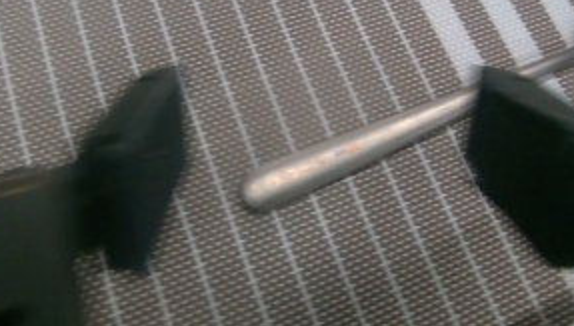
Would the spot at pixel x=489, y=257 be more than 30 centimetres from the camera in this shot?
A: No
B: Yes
A
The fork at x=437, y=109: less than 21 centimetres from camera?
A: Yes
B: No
A
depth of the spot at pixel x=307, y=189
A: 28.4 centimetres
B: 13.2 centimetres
B
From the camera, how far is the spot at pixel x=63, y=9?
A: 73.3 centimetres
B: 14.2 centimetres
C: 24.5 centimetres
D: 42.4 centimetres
B
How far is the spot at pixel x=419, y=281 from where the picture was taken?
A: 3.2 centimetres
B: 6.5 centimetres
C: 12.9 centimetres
C
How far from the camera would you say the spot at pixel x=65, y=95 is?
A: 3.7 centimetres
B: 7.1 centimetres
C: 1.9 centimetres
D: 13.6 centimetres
D
